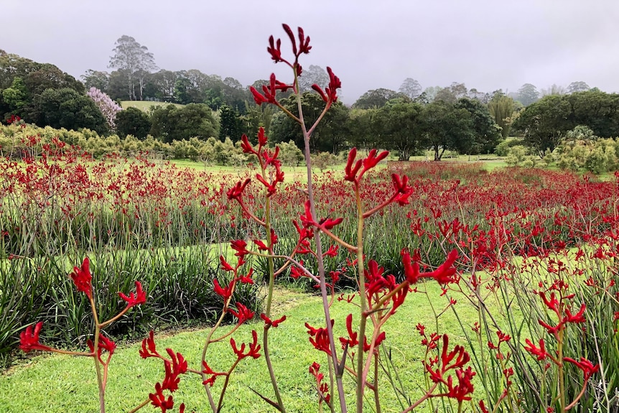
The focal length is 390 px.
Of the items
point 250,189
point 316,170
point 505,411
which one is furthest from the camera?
point 316,170

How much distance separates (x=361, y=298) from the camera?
0.42m

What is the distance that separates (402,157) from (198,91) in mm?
44337

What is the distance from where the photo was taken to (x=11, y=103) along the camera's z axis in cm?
2717

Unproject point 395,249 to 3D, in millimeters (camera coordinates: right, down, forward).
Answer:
(1072, 538, 4914)

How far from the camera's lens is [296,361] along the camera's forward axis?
2.89 metres

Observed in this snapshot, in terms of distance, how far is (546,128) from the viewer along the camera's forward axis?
2284 centimetres

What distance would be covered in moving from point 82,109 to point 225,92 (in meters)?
32.2

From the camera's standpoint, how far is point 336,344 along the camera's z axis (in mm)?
3195

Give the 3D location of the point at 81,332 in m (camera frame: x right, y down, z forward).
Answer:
(-1.78, 0.98, 3.07)

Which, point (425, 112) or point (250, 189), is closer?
point (250, 189)

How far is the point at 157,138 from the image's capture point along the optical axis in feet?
96.7

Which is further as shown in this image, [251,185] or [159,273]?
[251,185]

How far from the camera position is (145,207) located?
5.96 metres

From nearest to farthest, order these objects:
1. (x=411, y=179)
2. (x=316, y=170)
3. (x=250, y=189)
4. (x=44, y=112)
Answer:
(x=250, y=189) < (x=411, y=179) < (x=316, y=170) < (x=44, y=112)

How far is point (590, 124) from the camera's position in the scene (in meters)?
21.8

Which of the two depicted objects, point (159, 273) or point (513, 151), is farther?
point (513, 151)

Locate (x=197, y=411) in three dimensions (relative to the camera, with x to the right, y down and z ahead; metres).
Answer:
(-0.66, 1.21, 2.31)

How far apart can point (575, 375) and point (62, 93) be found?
33120mm

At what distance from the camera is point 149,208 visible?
4.59m

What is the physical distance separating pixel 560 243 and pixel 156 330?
3.32 metres

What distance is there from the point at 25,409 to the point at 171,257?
1740 mm

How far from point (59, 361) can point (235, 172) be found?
1148cm
